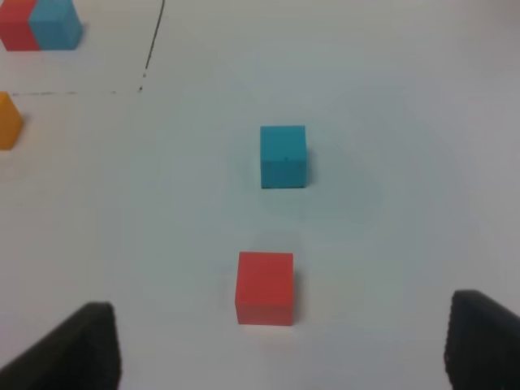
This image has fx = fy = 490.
Input: Subtracting the camera distance of the teal-blue block located at (54, 23) from that of the red block located at (264, 296), is the result negative or positive?
Output: negative
Input: Which way should the teal-blue block located at (54, 23) slide to get farther from the centre of the photo, right or left?
Output: left
Input: Tracing a straight line with your finger from the teal-blue block located at (54, 23) toward the red block located at (264, 296), do you move right or left?
Output: right
